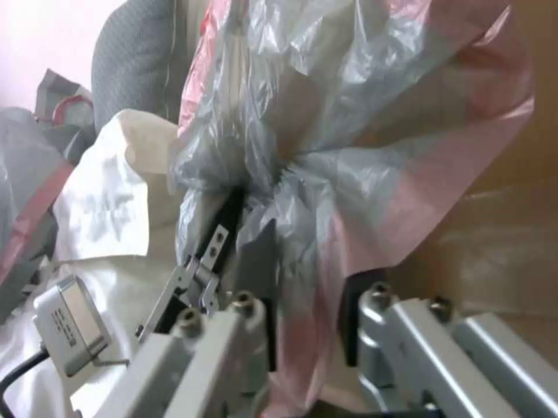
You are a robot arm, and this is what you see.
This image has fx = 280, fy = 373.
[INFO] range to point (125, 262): 401 millimetres
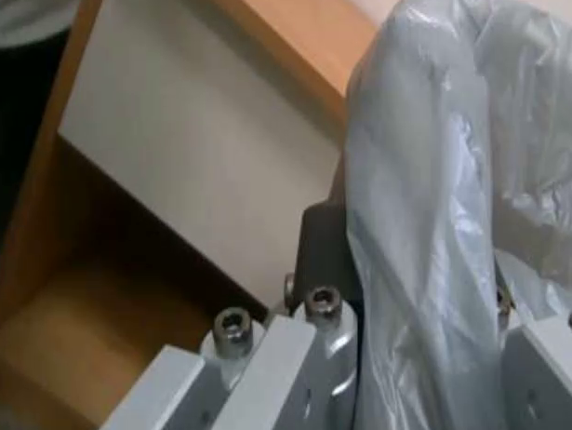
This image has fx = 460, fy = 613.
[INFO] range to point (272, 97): 333 millimetres
